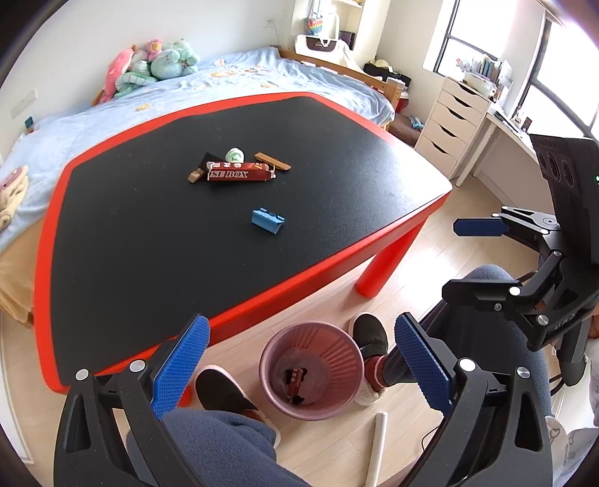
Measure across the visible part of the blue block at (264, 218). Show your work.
Physical size ≈ 3.5 cm
Opposite edges: (252, 212), (280, 226)
Size in the image = sqrt((280 - 252)^2 + (226 - 212)^2) = 31 px
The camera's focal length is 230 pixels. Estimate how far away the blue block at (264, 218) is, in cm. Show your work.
Distance = focal length * physical size / size in the image = 230 * 3.5 / 31 = 26.0 cm
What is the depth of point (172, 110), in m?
0.569
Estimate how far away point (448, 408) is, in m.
0.053
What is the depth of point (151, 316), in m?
0.177
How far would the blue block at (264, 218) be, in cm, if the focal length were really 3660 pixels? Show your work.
Distance = focal length * physical size / size in the image = 3660 * 3.5 / 31 = 413.2 cm
